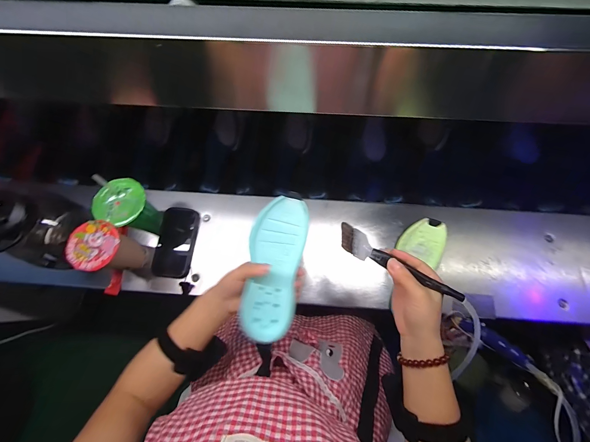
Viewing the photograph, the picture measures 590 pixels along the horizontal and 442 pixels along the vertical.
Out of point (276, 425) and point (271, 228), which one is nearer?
point (276, 425)

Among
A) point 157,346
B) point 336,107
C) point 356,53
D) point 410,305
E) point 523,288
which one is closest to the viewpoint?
point 410,305

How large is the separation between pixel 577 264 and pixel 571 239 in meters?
0.055

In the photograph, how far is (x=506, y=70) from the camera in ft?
1.891

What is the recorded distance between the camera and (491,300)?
57.5 cm

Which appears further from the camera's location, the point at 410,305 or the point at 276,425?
the point at 410,305

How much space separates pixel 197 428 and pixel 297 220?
0.897 ft

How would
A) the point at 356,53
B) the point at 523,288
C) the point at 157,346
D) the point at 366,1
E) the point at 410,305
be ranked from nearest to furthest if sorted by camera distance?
1. the point at 366,1
2. the point at 410,305
3. the point at 157,346
4. the point at 356,53
5. the point at 523,288

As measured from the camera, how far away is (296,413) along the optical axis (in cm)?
29.8

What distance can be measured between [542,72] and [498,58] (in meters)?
0.089

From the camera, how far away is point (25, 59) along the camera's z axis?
609 mm

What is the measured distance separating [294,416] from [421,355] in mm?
168

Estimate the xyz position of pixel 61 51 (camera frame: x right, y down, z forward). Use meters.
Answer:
(-0.544, -0.395, 0.638)

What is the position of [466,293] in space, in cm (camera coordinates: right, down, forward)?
(36.8, 15.4, 58.6)

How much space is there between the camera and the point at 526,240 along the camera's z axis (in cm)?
60.5

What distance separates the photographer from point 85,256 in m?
0.487

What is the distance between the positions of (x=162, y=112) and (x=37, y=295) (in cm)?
95.4

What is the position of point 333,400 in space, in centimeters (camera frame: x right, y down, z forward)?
(5.9, 27.3, 41.6)

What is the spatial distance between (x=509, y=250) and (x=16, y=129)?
127.9cm

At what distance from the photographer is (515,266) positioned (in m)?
0.597

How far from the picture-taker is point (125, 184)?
0.525 m

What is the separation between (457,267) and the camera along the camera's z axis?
23.58 inches

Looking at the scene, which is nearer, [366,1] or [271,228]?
[366,1]
